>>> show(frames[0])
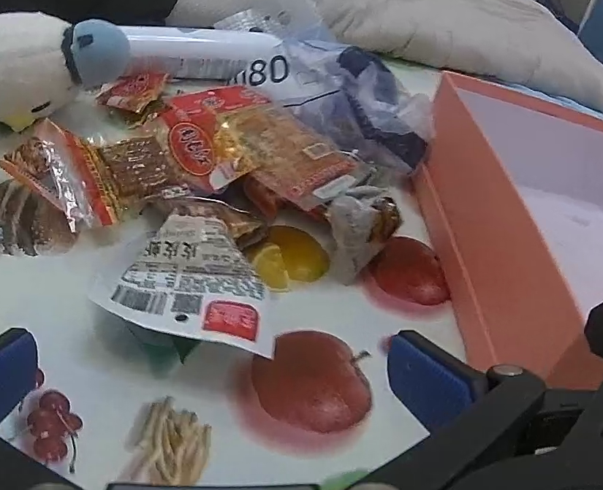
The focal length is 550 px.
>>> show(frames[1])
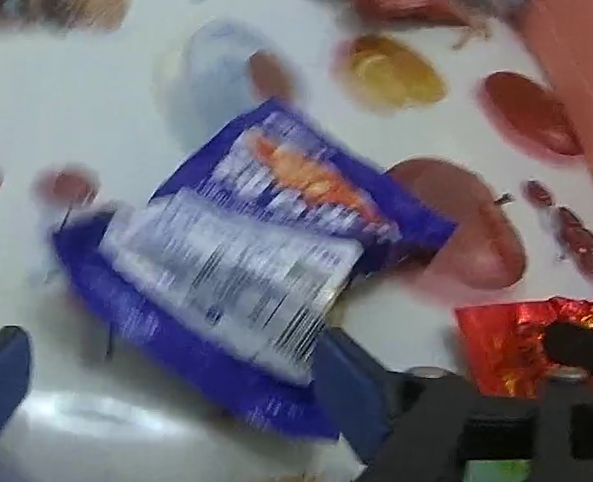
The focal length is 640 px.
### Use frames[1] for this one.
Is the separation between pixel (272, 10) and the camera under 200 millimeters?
no

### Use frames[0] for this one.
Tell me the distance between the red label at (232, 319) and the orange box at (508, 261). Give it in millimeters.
205

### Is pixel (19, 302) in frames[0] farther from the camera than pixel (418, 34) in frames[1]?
no

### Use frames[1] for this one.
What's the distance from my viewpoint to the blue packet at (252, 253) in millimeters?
202

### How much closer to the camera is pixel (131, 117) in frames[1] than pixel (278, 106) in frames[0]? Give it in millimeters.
247

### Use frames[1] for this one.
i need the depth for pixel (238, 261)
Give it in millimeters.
199

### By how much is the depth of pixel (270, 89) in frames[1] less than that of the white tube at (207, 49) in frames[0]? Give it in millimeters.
246

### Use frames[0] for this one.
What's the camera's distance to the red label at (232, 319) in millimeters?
323

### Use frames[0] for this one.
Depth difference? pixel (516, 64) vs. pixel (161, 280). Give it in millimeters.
506

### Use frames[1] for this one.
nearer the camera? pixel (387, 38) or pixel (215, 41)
pixel (215, 41)

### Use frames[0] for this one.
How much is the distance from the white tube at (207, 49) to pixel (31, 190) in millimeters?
264

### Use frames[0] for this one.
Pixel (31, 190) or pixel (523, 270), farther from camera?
pixel (31, 190)

